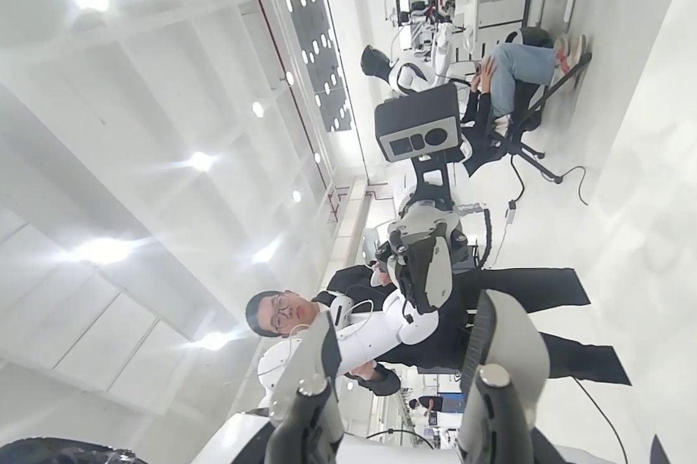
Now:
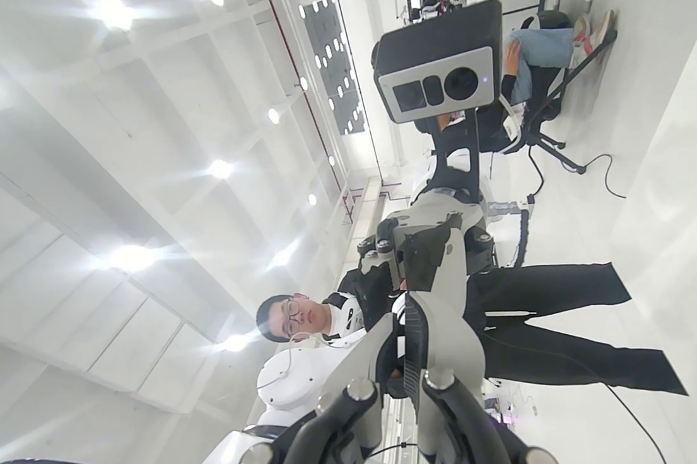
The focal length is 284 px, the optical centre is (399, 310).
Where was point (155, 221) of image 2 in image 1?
[130, 212]
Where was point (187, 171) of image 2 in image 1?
[165, 162]
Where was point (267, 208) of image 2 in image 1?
[249, 203]
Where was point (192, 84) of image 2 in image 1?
[172, 73]
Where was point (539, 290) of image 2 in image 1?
[516, 291]
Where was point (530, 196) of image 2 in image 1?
[511, 202]
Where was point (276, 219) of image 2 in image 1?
[259, 214]
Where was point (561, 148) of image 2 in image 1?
[540, 158]
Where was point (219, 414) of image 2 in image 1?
[195, 414]
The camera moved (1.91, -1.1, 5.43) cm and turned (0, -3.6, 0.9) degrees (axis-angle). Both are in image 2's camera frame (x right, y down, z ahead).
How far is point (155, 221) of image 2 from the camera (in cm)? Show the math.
Match in image 1: (130, 212)
Lens distortion: small
With the camera's turn undone = (130, 212) rotated by (0, 3.6, -0.9) degrees = (161, 221)
Shift in x = 161 - 155 = 6 px, too small to triangulate
Depth ≈ 329.9 cm
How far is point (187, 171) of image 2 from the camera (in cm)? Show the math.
Match in image 1: (165, 162)
Lens distortion: small
With the camera's turn undone = (165, 162) rotated by (0, 3.6, -0.9) degrees = (191, 172)
Shift in x = 191 - 187 = 4 px, too small to triangulate
Depth ≈ 360.0 cm
